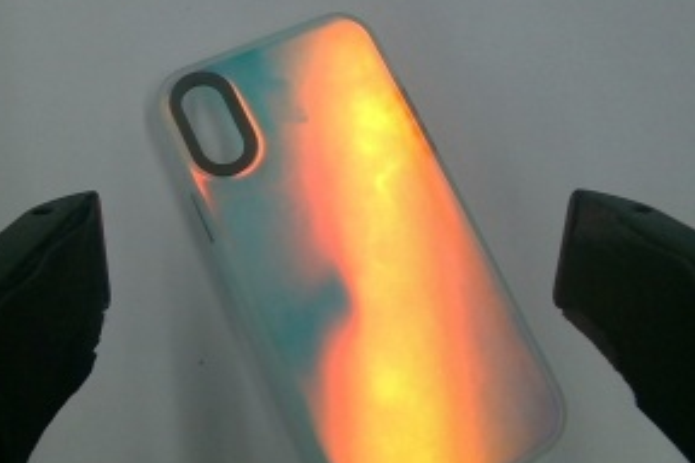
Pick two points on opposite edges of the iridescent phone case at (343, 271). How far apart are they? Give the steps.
Actual span ≈ 7.9 cm
Edge pixels: (242, 323), (464, 210)
Apparent span = √((464 - 242)² + (323 - 210)²) = 249 px
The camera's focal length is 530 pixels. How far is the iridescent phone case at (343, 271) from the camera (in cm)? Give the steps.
Depth = focal length × actual span / apparent span = 530 × 7.9 / 249 = 16.8 cm
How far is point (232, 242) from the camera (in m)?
0.156
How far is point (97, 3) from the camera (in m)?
0.164
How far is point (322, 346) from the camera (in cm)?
15.3
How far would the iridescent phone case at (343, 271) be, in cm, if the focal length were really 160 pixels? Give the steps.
Depth = focal length × actual span / apparent span = 160 × 7.9 / 249 = 5.1 cm
